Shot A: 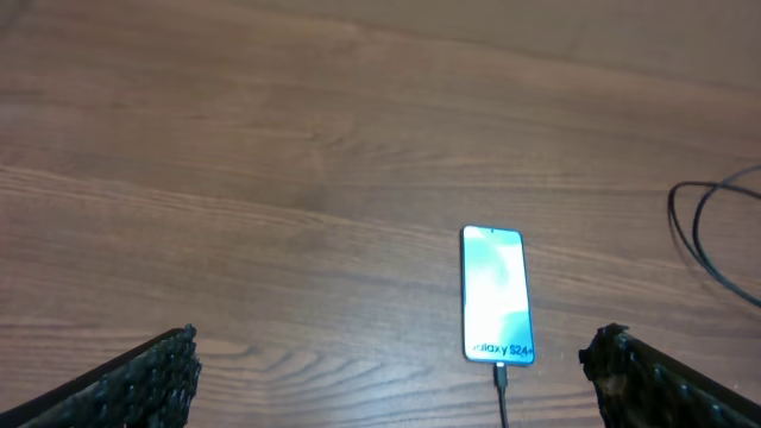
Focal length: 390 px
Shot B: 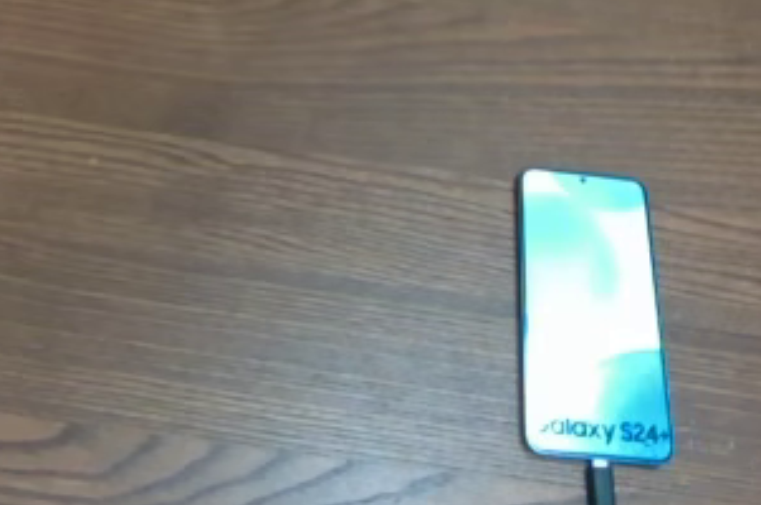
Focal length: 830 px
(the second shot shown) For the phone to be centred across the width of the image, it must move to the left.
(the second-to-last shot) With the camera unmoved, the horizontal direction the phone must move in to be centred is left.
